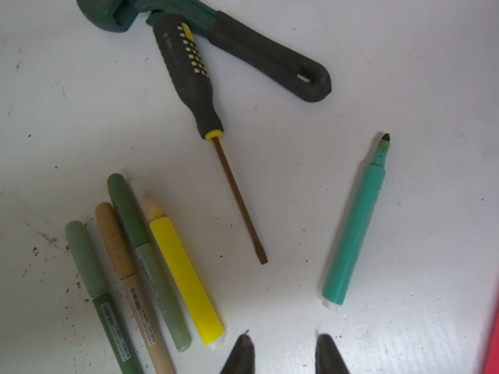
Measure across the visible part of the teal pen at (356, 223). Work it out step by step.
True size ~ 11.6 cm
Edges: (330, 302), (386, 134)
Size in pixels = sqrt((386 - 330)**2 + (302 - 134)**2) = 177 px
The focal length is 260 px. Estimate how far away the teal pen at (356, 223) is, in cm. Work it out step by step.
Depth = focal length * true size / size in pixels = 260 * 11.6 / 177 = 17.0 cm
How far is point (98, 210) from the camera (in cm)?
19.6
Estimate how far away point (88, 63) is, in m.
0.224
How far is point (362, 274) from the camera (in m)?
0.182
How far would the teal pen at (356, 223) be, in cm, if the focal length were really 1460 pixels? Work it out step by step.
Depth = focal length * true size / size in pixels = 1460 * 11.6 / 177 = 95.7 cm
